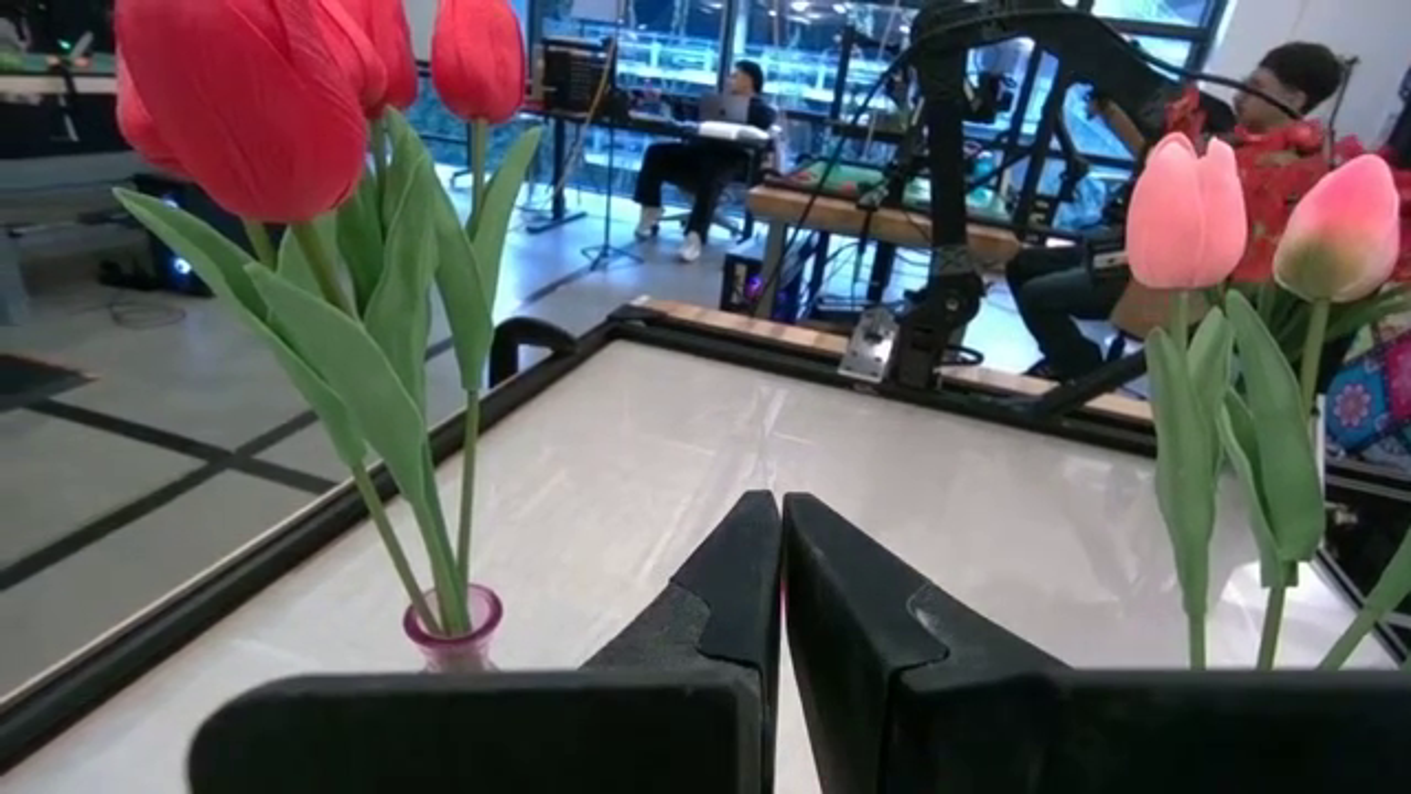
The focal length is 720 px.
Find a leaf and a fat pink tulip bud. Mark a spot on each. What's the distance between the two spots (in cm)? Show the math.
Leaf: at (1290, 484), depth ≈ 24.7 cm
Fat pink tulip bud: at (477, 43), depth ≈ 24.5 cm
Gap across the image ≈ 32.2 cm
Depth gap = 24.7 − 24.5 = 0.2 cm
Straight-line distance = √(gap across the image² + depth gap²) = √(32.2² + 0.2²) = 32.2 cm
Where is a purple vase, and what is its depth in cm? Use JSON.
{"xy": [457, 653], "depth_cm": 27.7}
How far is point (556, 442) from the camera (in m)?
0.64
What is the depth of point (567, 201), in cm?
449.0
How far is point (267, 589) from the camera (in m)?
0.43
